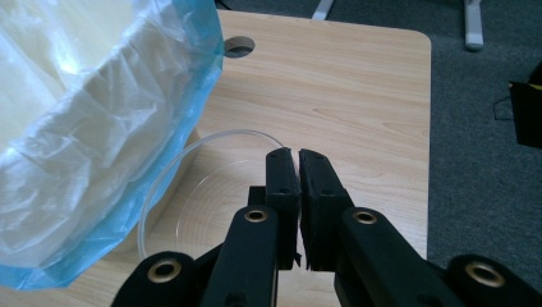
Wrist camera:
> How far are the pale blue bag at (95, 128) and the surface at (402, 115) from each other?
The vector from the pale blue bag at (95, 128) to the surface at (402, 115) has a length of 0.281m.
